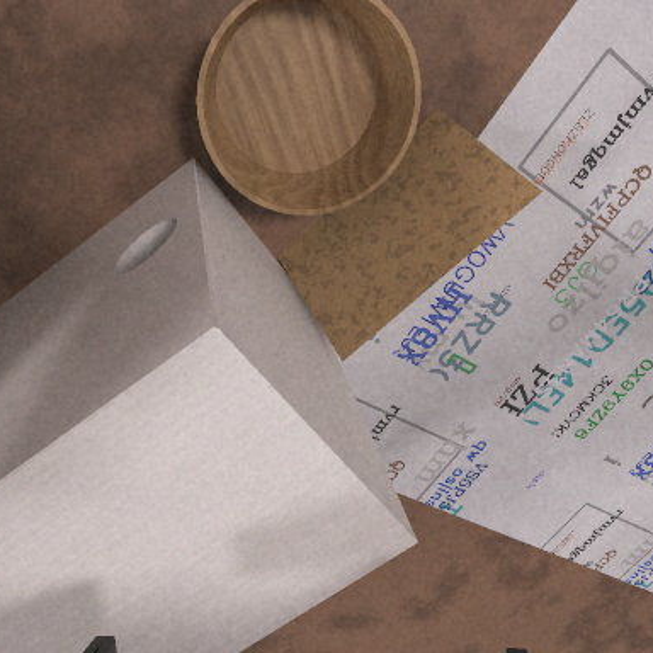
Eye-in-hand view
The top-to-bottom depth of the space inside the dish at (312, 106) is 2.1 cm.
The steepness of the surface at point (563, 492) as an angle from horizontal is 0°.
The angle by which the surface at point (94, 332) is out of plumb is 0°.
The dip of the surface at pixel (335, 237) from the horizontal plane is 72°.
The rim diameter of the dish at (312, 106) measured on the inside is 5.6 cm.
